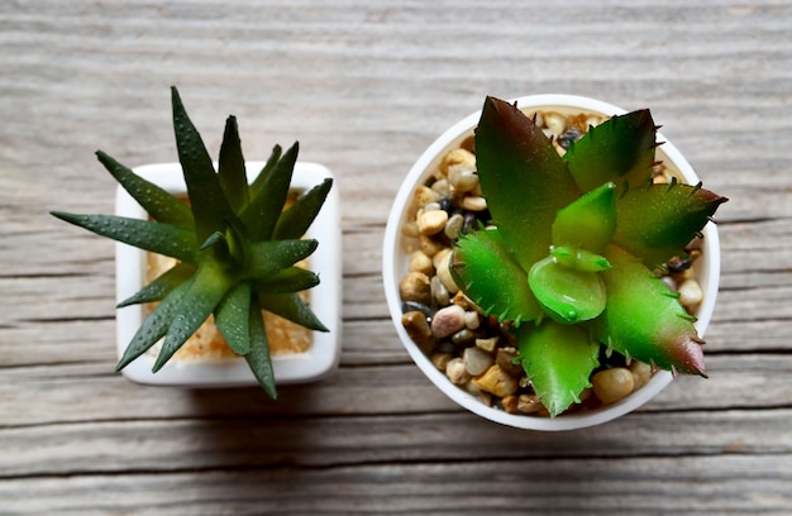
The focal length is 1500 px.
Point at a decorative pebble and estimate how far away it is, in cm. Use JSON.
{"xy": [496, 382], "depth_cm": 37.1}
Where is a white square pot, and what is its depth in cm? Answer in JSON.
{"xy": [237, 364], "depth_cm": 38.8}
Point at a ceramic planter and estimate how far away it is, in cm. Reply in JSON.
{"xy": [401, 267], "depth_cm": 39.2}
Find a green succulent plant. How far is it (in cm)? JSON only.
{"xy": [580, 249], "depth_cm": 33.5}
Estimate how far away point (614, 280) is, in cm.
33.7
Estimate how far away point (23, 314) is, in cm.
42.4
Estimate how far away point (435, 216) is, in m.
0.379
